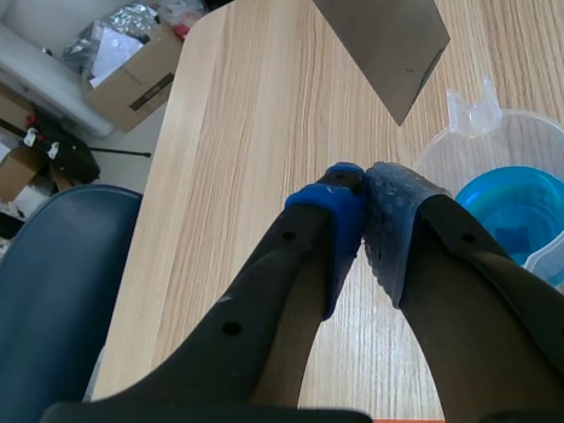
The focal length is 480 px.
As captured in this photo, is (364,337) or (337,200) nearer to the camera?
(337,200)

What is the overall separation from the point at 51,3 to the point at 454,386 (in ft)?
8.016

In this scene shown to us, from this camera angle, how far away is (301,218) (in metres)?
0.096

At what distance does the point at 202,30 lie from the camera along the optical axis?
67.3 cm

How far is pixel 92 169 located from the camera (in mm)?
2075

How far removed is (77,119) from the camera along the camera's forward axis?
2.207 metres

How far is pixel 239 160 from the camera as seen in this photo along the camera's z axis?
0.499m

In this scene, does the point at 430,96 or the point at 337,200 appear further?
the point at 430,96

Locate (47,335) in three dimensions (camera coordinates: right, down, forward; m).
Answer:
(-0.249, 0.132, 0.530)

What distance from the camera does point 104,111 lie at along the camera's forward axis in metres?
2.113

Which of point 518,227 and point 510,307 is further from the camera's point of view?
point 518,227

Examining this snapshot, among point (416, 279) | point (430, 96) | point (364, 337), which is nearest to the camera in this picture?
point (416, 279)

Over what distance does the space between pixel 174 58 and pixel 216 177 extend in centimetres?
172.0

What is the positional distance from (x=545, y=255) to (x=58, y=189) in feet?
7.128

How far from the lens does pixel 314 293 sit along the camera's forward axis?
96mm

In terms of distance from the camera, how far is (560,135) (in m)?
0.228

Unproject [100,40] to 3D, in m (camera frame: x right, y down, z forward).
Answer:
(-0.778, -0.739, 2.071)

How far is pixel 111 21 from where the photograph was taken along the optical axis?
2.082 metres

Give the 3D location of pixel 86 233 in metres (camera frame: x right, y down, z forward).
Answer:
(-0.218, 0.024, 0.549)

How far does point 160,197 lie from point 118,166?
5.497 feet

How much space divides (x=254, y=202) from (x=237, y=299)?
385 mm

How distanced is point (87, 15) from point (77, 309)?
2.047 m

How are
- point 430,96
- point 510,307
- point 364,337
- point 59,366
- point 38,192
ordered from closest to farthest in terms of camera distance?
point 510,307 → point 364,337 → point 430,96 → point 59,366 → point 38,192
